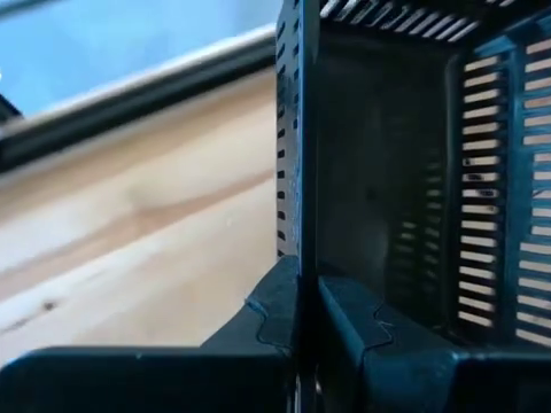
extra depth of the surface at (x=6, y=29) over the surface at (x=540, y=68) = 129.1 cm
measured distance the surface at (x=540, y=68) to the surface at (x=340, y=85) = 9.0 cm
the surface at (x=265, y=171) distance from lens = 30.0 cm
